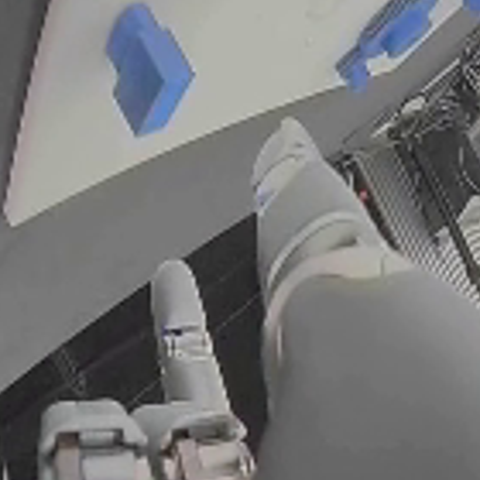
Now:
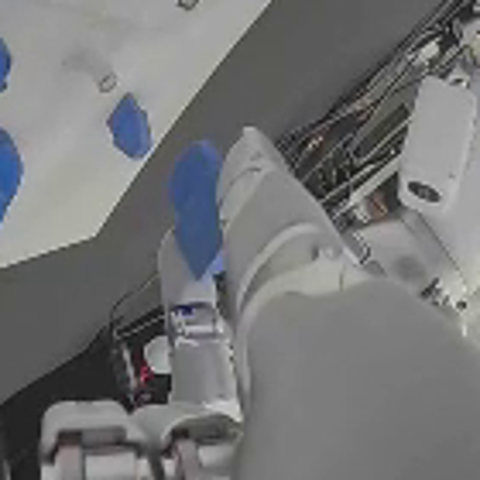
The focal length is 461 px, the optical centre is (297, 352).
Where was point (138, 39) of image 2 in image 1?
out of view
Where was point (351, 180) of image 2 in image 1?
out of view
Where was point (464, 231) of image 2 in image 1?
out of view
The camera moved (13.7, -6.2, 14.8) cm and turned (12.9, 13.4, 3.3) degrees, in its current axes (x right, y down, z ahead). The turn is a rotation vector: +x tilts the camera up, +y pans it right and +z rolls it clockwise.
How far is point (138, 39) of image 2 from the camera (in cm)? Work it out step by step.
Same point in image 1: out of view, so can't triangulate
Depth by eye ≈ 18.9 cm
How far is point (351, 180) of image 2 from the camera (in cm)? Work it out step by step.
Same point in image 1: out of view, so can't triangulate
Depth by eye ≈ 66.1 cm
